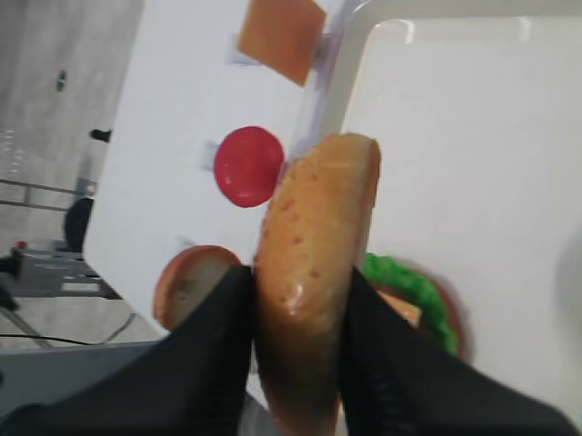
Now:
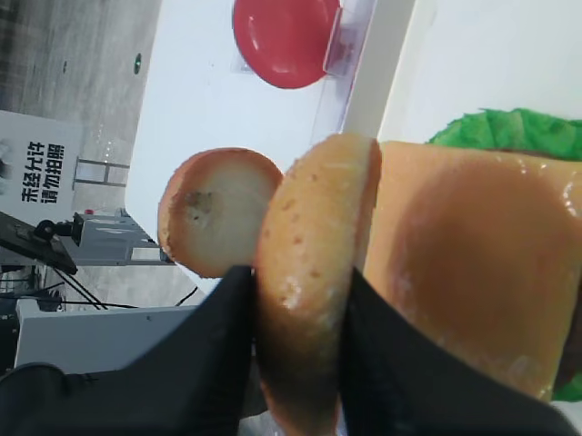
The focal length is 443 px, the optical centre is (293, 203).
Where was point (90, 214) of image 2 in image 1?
[23, 248]
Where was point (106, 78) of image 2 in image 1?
[24, 92]
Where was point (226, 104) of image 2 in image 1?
[190, 190]
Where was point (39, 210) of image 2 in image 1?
out of view
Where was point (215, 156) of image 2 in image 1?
[197, 254]
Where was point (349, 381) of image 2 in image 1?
on the gripper
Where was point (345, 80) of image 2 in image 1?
hidden
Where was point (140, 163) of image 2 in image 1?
[101, 221]
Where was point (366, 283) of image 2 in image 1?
on the gripper
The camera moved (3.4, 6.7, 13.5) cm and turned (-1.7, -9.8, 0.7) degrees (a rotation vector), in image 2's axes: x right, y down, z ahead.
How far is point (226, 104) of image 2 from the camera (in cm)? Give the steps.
Match in image 1: (190, 190)
Lens distortion: small
Corrected for the turn = (190, 190) rotated by (1.7, 9.8, -0.7) degrees = (267, 178)
Parallax in y = 178 - 104 = 74 px
Pixels from centre = 178 - 203 = -25 px
Depth = (focal length * move down - pixels from centre * move ahead) / parallax = (443 * 6.7 - (-25) * 13.5) / 74 = (2968.1 - (-337.5)) / 74 = 3305.6 / 74 = 44.7 cm
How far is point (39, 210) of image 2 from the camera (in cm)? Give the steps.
Match in image 1: out of view, so can't triangulate
Estimated depth ~ 224.0 cm
